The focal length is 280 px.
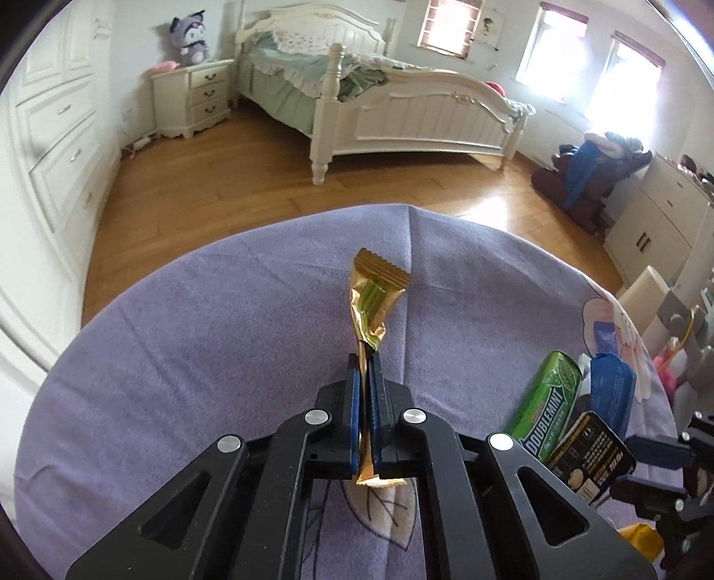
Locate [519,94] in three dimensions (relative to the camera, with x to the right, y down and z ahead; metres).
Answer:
(1.900, -2.398, 2.159)

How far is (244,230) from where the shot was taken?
3.288ft

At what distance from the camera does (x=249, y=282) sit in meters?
0.141

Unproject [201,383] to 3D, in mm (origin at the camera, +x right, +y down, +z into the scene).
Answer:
(-71, 39, 107)

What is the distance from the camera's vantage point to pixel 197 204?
1.062 metres

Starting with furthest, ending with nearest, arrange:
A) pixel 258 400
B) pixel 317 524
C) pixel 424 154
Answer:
1. pixel 424 154
2. pixel 258 400
3. pixel 317 524

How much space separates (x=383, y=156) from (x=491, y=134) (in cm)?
91.2

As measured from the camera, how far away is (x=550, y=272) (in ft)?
0.616

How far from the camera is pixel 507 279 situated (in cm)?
17.9

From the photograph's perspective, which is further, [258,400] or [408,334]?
[408,334]

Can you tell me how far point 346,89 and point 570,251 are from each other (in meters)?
1.615

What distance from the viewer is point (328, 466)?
0.218 ft

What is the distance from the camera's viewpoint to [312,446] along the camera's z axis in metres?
0.072

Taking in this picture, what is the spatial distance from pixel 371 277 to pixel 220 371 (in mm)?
86

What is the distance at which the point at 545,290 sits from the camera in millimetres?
179

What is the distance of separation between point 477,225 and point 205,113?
2.327 m

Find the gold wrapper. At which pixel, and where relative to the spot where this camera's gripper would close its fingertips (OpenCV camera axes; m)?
[377,297], offset (0.010, -0.035, 0.005)

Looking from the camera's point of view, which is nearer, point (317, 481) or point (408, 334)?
point (317, 481)
